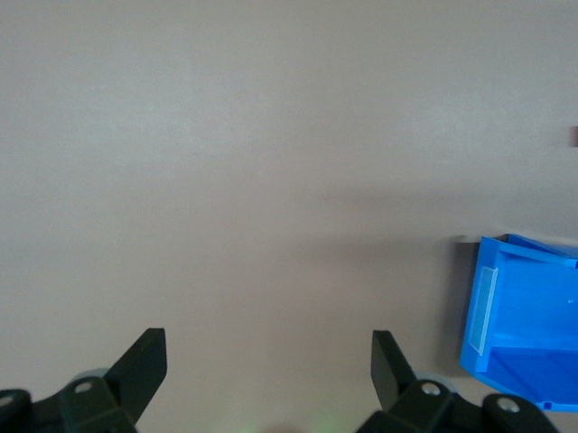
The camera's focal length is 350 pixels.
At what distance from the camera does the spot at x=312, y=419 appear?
About 27.2 in from the camera.
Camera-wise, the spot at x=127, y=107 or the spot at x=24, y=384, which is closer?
That would be the spot at x=127, y=107.
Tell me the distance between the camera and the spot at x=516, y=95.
Depth: 23.1 in.
